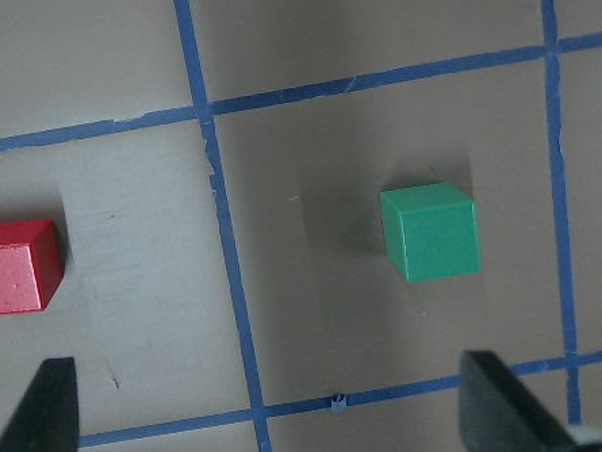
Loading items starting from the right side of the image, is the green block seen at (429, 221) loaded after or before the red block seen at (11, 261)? Before
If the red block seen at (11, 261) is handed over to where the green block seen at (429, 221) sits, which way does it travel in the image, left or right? Right
